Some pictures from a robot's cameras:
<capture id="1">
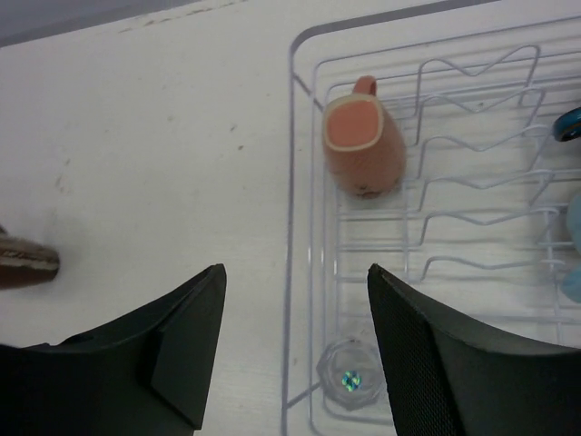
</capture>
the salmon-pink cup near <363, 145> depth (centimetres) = 24.1
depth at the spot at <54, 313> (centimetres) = 43.4
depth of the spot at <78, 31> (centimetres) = 51.1
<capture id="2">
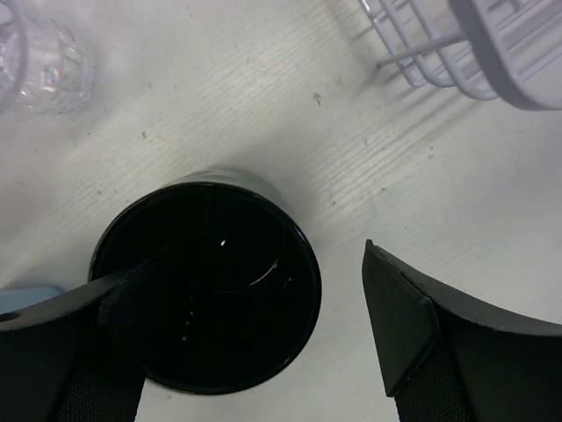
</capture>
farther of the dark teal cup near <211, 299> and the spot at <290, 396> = spot at <290, 396>
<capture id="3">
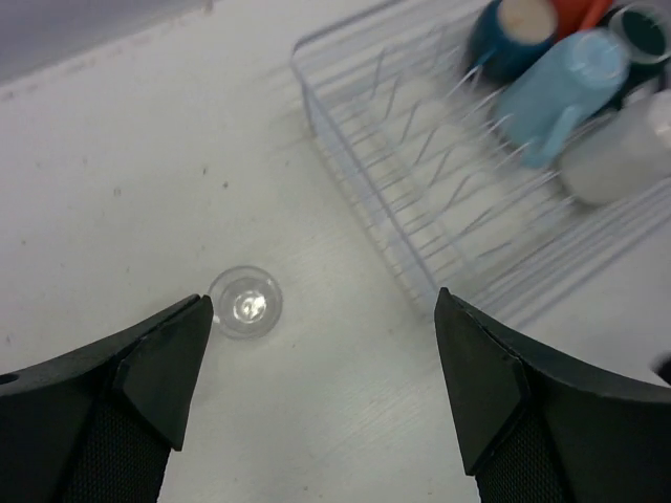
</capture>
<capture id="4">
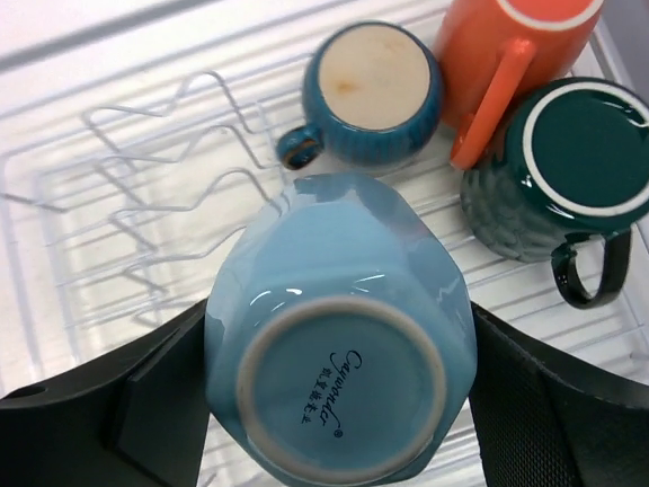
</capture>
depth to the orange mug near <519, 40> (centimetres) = 20.7
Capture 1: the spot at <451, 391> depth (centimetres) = 7.1
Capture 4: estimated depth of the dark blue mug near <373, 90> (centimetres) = 24.3
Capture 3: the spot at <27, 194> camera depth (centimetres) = 40.1
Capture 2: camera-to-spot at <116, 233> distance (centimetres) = 12.6
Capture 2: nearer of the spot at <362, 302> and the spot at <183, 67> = spot at <183, 67>
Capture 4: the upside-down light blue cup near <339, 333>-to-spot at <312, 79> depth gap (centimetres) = 15.4
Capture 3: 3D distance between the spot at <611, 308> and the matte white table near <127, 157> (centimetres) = 56.0
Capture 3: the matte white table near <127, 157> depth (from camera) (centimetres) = 42.1
